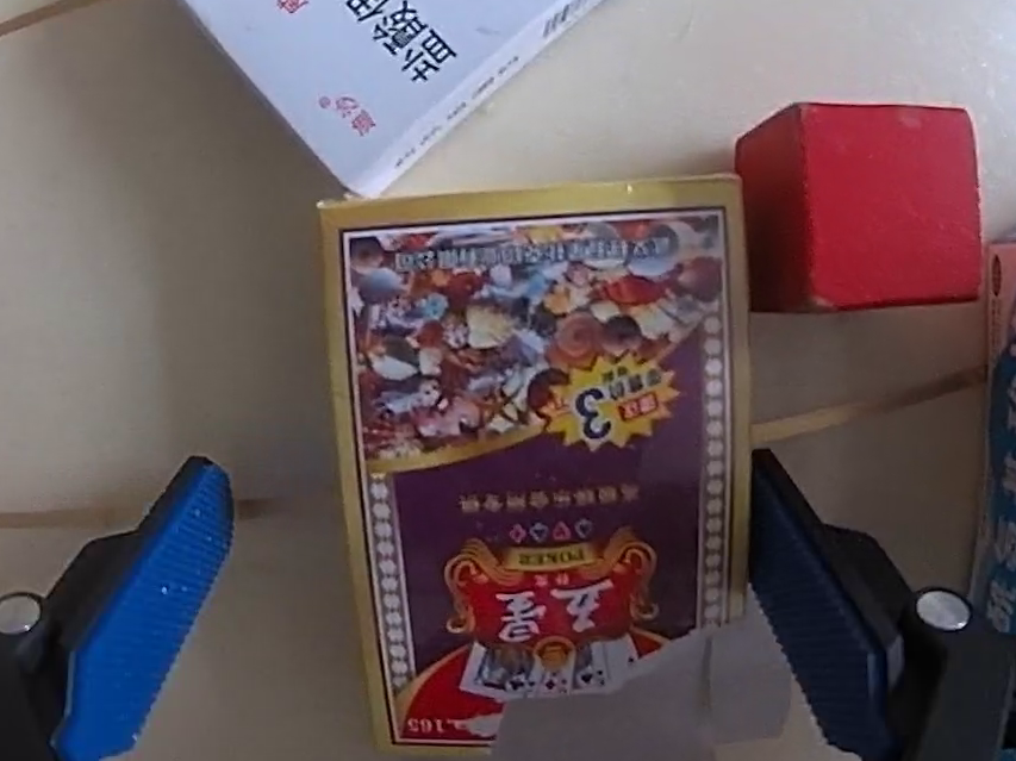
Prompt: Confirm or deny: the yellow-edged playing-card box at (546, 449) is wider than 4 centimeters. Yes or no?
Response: Yes.

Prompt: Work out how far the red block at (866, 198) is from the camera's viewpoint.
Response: It's about 8.9 centimeters away.

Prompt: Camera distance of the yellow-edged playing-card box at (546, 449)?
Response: Roughly 9.9 centimeters from the viewpoint.

